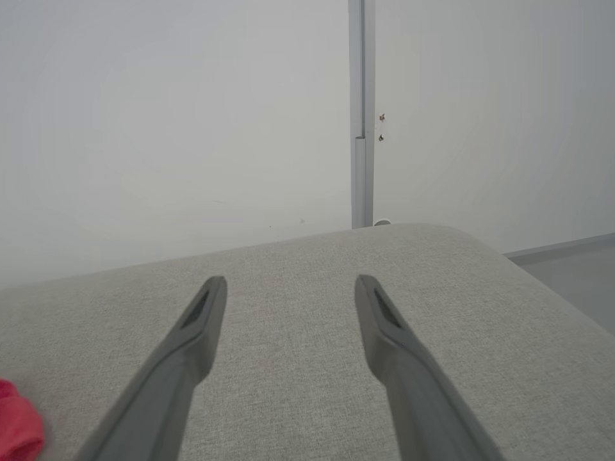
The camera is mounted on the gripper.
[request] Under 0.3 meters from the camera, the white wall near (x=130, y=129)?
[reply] nope
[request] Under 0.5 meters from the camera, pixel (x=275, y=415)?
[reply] yep
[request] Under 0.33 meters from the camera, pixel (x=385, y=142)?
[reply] nope
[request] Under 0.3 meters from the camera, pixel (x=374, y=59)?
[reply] nope
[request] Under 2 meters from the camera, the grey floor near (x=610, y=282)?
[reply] yep
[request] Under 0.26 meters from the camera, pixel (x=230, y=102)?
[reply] nope
